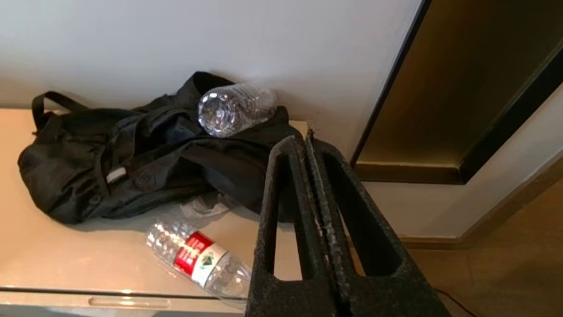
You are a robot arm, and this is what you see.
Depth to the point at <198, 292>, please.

24.5 inches.

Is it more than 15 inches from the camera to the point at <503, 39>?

Yes.

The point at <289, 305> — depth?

3.0 inches.

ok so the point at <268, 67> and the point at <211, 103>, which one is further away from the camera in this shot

The point at <268, 67>.

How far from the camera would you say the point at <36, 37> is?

24.7 inches.

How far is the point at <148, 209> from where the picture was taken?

23.3 inches.

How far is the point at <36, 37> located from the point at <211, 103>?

12.6 inches.

